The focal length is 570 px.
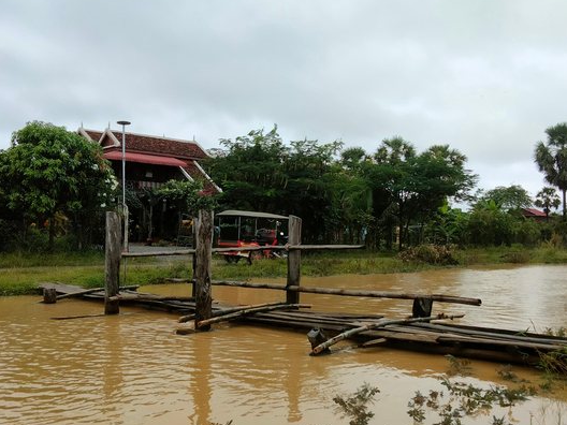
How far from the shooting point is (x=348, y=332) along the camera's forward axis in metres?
7.20

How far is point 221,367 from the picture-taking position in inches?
257

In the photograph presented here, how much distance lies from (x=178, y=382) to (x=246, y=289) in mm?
9240

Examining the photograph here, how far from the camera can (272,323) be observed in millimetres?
8885

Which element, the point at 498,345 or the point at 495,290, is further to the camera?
the point at 495,290

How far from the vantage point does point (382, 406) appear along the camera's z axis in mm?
5150

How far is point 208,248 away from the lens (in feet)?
28.2

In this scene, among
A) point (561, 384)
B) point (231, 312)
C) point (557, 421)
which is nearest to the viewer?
point (557, 421)

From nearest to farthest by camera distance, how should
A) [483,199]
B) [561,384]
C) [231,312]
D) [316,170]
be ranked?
[561,384], [231,312], [316,170], [483,199]

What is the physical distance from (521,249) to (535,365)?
2579cm

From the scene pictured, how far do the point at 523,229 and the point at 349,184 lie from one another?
1335 cm

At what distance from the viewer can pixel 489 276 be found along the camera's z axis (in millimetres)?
18826

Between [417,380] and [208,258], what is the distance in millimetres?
3718

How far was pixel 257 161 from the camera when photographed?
76.8 ft

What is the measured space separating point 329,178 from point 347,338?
16.1 m

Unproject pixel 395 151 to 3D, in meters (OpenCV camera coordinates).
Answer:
(6.69, -3.62, 33.95)

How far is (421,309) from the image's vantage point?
8.38 meters

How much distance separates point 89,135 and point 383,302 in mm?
20004

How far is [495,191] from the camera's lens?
49575 millimetres

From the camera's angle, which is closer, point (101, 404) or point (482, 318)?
point (101, 404)

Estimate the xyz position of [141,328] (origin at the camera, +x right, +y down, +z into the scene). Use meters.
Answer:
(-2.22, 1.81, 9.02)

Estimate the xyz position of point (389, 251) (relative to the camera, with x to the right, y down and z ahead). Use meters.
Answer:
(5.07, 1.87, 27.47)

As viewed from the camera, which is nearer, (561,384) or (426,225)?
(561,384)
